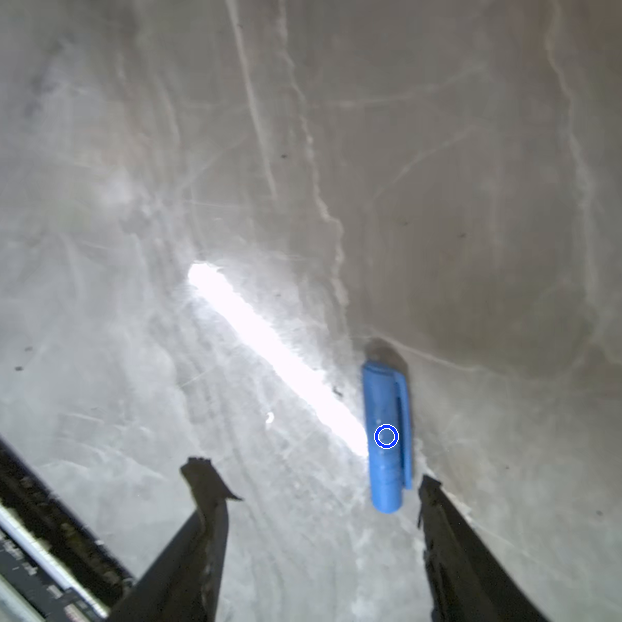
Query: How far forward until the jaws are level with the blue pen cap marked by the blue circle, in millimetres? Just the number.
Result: 39
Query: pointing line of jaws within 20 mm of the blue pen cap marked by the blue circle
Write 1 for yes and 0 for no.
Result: 0
